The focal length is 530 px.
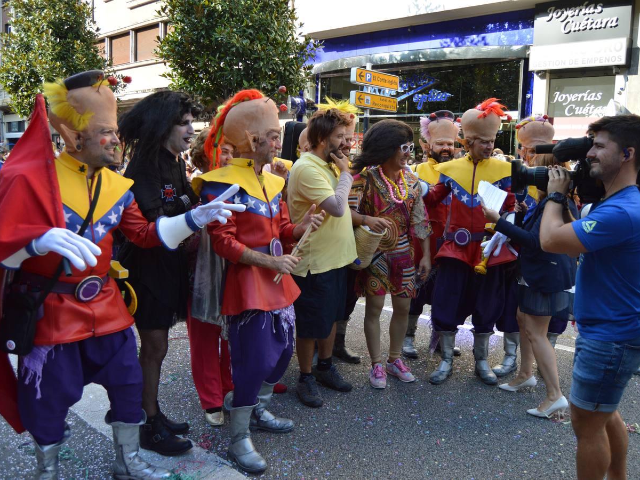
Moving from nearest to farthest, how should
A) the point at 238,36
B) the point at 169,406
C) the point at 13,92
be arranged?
the point at 169,406 < the point at 238,36 < the point at 13,92

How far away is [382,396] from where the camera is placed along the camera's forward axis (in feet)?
12.6

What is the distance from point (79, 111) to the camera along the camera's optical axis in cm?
240

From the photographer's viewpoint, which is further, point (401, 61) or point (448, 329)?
point (401, 61)

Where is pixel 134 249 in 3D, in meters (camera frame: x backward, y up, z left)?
(-2.91, -0.05, 1.01)

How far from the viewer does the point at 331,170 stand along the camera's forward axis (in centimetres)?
367

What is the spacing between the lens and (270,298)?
2.86m

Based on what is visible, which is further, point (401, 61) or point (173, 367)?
point (401, 61)

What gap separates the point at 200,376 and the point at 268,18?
8434 mm

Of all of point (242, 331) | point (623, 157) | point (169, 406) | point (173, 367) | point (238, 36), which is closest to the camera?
point (623, 157)

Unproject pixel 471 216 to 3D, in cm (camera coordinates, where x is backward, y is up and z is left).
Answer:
(-407, 18, -117)

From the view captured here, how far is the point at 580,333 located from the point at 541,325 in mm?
1136

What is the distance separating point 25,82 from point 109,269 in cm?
1674

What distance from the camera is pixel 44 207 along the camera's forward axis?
2164mm

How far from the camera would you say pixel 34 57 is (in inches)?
632

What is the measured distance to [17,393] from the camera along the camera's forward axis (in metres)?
2.41

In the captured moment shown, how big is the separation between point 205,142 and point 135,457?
1813 mm

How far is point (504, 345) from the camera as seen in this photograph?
173 inches

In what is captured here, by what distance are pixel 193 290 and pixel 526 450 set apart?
217cm

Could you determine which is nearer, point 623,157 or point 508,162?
point 623,157

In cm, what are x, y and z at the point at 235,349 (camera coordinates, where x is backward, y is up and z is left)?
(-287, -59, 45)

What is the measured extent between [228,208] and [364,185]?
1657mm

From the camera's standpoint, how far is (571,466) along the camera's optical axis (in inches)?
115
